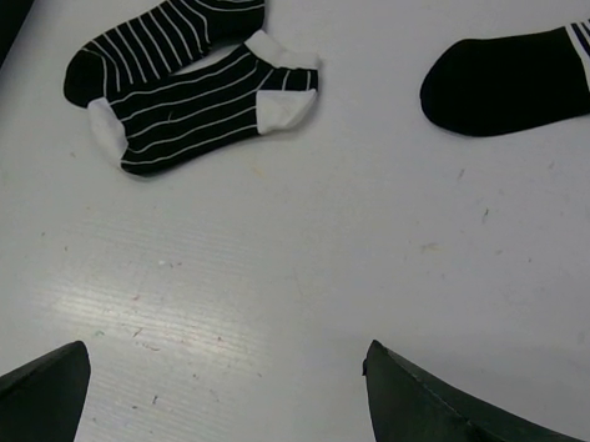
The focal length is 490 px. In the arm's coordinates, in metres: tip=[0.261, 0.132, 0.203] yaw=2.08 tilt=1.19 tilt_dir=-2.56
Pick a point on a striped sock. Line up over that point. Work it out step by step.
Striped sock: at (258, 91)
Where the gripper would land: (290, 409)
Error right in the picture ≈ -0.016 m
Error up in the picture ≈ 0.252 m
Picture right, in the arm's axes = (cos(yaw), sin(yaw)) = (cos(2.08), sin(2.08)) = (-0.487, 0.873)
Picture up, in the arm's axes = (-sin(yaw), cos(yaw)) = (-0.873, -0.487)
Move = error right × picture right + error up × picture up = -0.016 × (-0.487, 0.873) + 0.252 × (-0.873, -0.487) = (-0.212, -0.137) m
Target = tip + move = (0.261, 0.132) + (-0.212, -0.137) = (0.049, -0.005) m
Distance to move = √((-0.212)² + (-0.137)²) = 0.252 m
Lined up to begin with (within 0.02 m)? 0.252 ≥ 0.02, so no
